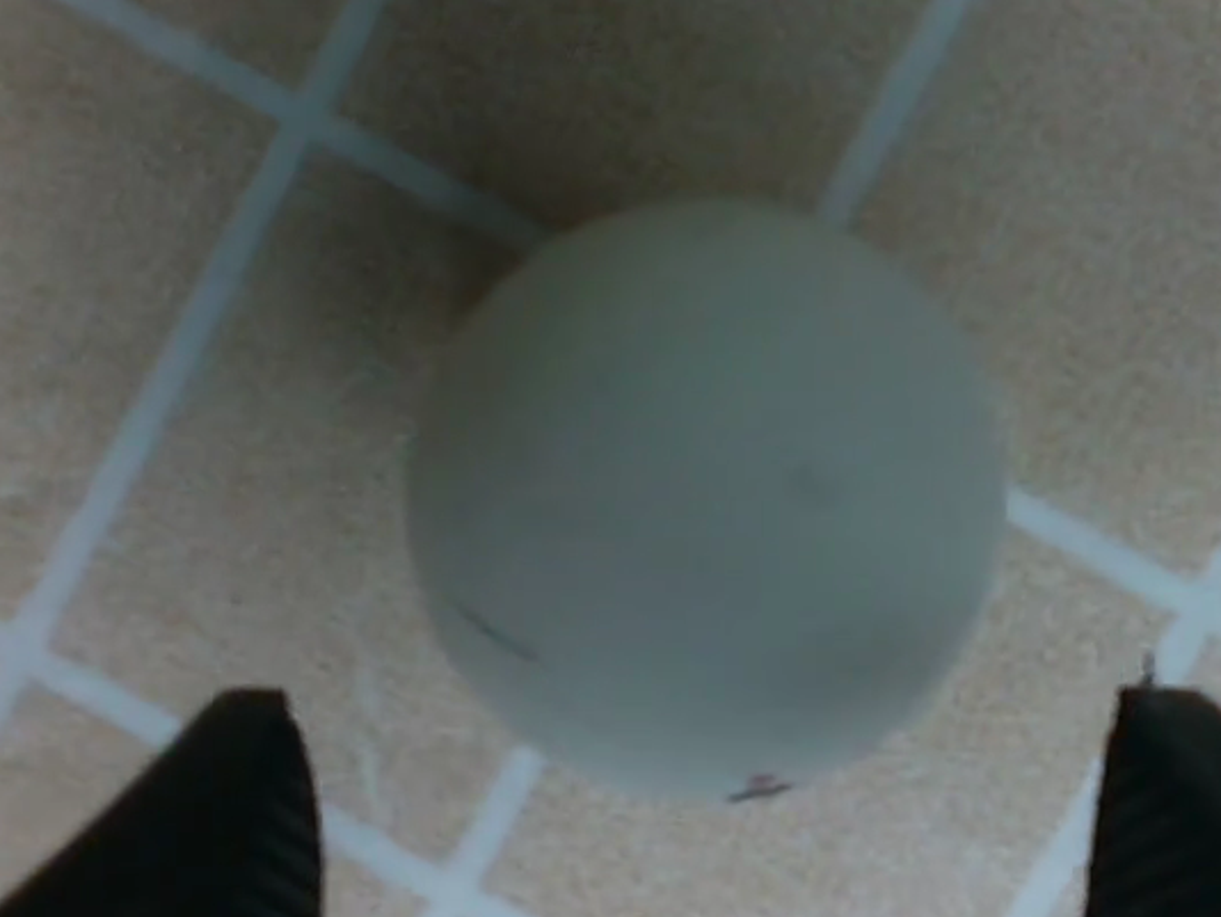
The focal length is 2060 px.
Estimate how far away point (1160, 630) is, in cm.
15.9
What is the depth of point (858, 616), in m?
0.127
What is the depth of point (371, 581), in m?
0.162
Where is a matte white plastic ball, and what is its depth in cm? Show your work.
Position in the image: (707, 474)
Edges: (408, 499), (1002, 499)
Apparent size = 1002 − 408 = 594 px
Actual size ≈ 3.8 cm
Depth = focal length × actual size ÷ apparent size = 2060 × 3.8 ÷ 594 = 13.2 cm
